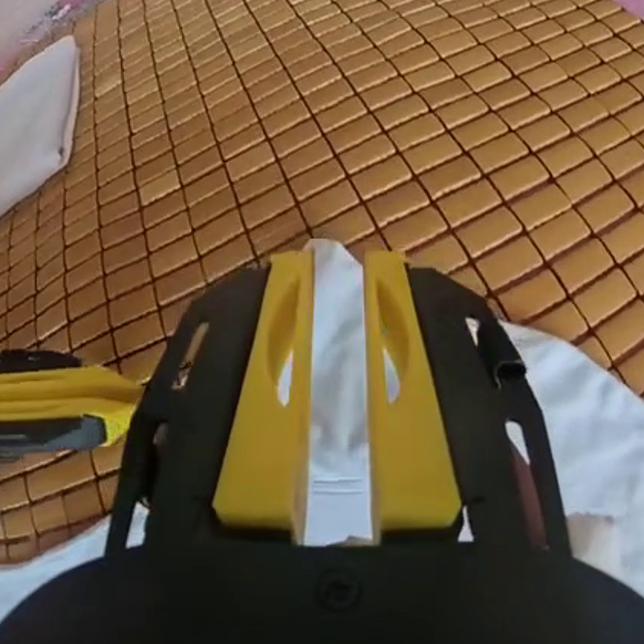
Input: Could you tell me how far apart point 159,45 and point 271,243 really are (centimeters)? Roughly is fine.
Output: About 30 centimeters.
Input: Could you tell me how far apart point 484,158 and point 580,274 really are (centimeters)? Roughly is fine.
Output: About 10 centimeters.
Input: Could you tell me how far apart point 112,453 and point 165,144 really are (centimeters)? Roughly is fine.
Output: About 24 centimeters.
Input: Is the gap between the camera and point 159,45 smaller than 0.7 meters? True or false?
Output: True.
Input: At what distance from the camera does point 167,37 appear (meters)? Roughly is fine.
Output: About 0.38 meters.
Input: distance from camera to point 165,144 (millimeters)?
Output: About 327 millimeters.
